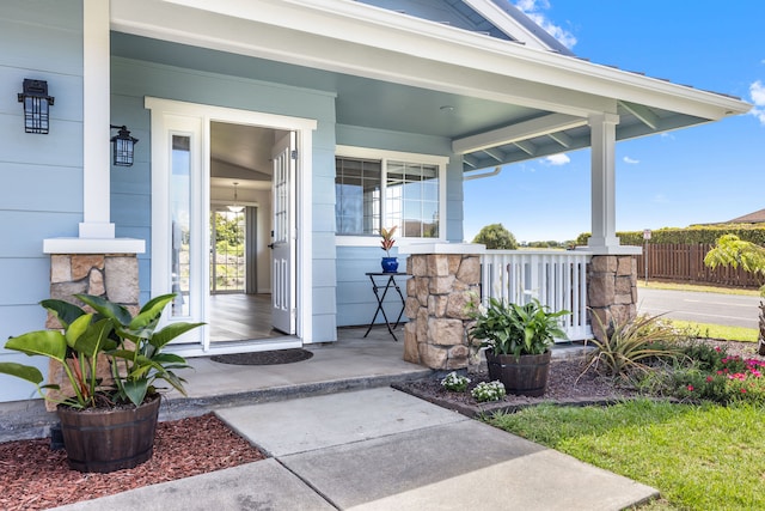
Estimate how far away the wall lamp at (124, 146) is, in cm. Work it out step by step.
Endpoints: (123, 125), (123, 167)
Actual size ≈ 33.0 cm
Size in pixels = 167 - 125 = 42 px
Focal length ≈ 530 px
Distance from the camera = focal length · actual size / size in pixels = 530 · 33.0 / 42 = 416.4 cm
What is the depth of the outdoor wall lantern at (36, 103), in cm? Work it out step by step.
Endpoints: (36, 79), (36, 134)
Actual size ≈ 30.0 cm
Size in pixels = 134 - 79 = 55 px
Distance from the camera = focal length · actual size / size in pixels = 530 · 30.0 / 55 = 289.1 cm
